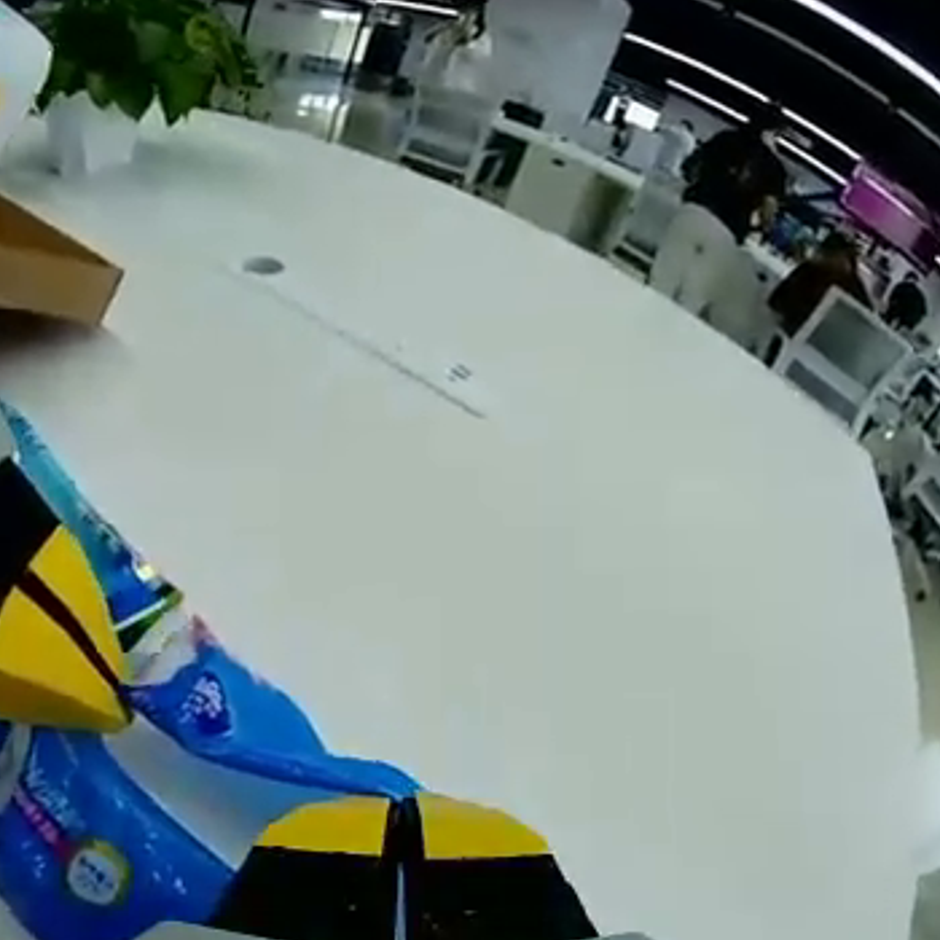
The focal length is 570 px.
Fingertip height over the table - 3.4 in
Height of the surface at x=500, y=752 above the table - 0.0 in
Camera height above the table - 8.3 in
